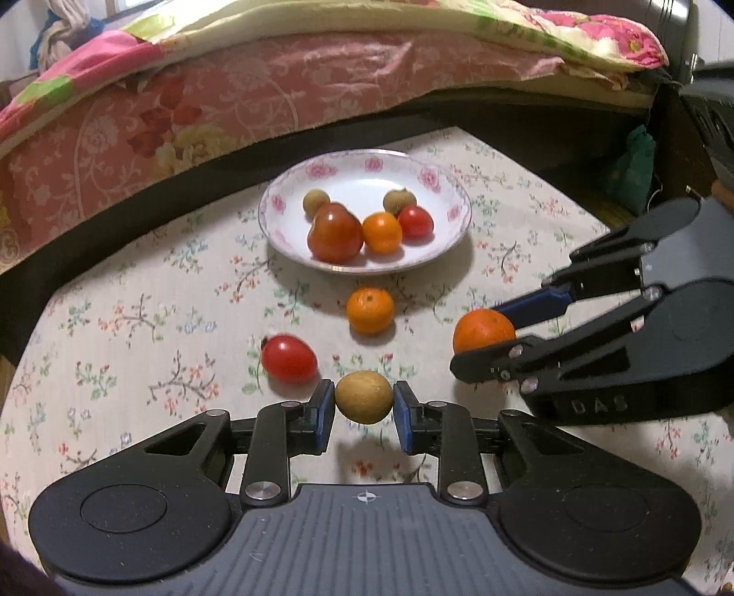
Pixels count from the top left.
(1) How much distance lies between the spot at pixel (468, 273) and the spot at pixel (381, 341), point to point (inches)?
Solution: 3.9
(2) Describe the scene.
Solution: Dark gripper jaws at the bottom hold a small round item above a floral cloth, and another gripper reaches in from the right holding a round item too. A plate with a flower pattern on its rim holds several fruits or similar items, and a couple more lie on the cloth. Patterned fabrics are draped across the back.
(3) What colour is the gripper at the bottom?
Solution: The gripper at the bottom is dark grey and black.
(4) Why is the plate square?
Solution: The plate isn't square; it is rounded.
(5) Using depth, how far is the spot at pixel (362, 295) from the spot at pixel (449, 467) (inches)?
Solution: 6.5
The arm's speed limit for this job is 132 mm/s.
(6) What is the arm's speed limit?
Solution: 132 mm/s.
